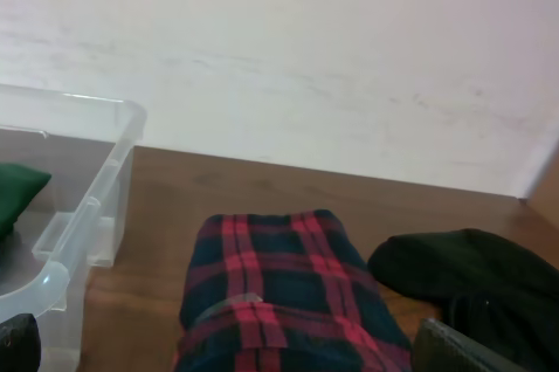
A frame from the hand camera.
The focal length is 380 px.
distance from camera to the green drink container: Not in the image.
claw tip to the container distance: 129 mm.
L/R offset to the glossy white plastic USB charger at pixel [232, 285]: Not found.
